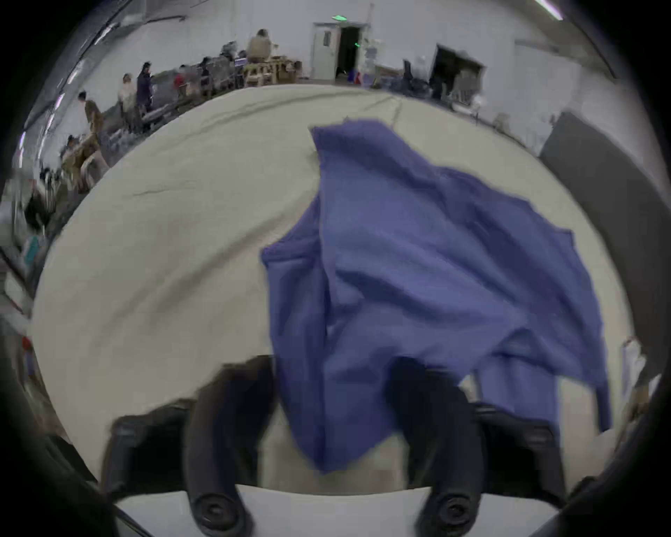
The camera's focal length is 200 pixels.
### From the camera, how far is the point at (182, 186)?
The camera is 7.8 inches from the point at (182, 186).

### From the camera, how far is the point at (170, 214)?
The camera is 6.7 inches from the point at (170, 214).

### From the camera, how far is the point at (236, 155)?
The camera is 9.2 inches from the point at (236, 155).

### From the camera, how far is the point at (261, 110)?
The camera is 14.6 inches from the point at (261, 110).

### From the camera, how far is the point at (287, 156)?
The camera is 9.0 inches from the point at (287, 156).

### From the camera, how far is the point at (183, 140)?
The camera is 12.0 inches from the point at (183, 140).

